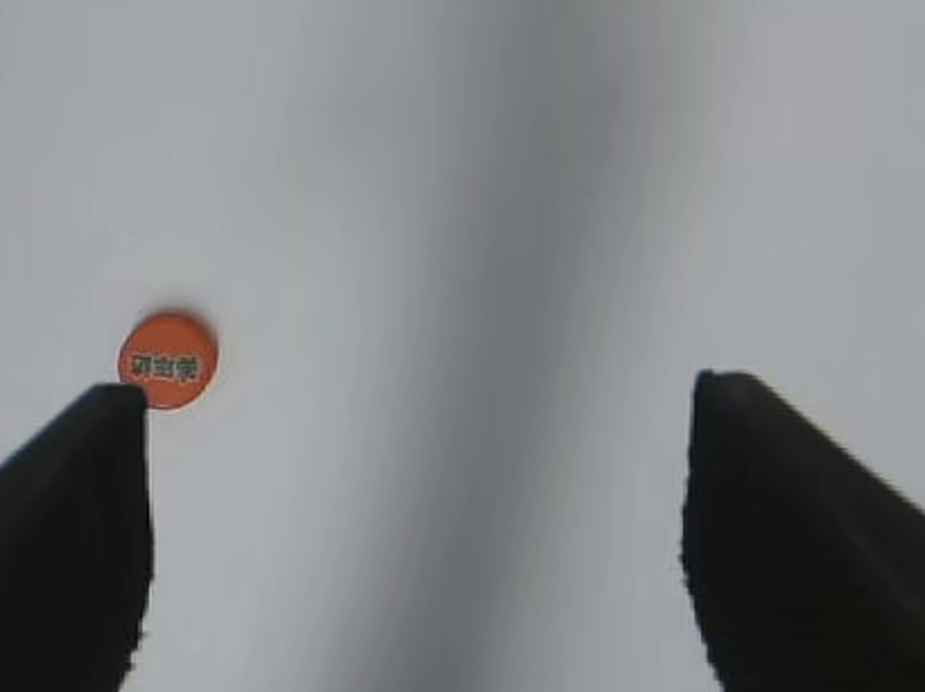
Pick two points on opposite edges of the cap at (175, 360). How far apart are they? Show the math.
True span ≈ 3.1 cm
Edge pixels: (135, 324), (207, 390)
Span in the image = √((207 - 135)² + (390 - 324)²) = 98 px
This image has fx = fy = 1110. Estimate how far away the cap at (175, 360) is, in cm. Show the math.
Depth = focal length × true span / span in the image = 1110 × 3.1 / 98 = 35.1 cm
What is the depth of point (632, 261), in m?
0.368
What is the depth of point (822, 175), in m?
0.370
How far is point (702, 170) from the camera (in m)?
0.367
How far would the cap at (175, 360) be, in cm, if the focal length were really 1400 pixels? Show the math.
Depth = focal length × true span / span in the image = 1400 × 3.1 / 98 = 44.3 cm
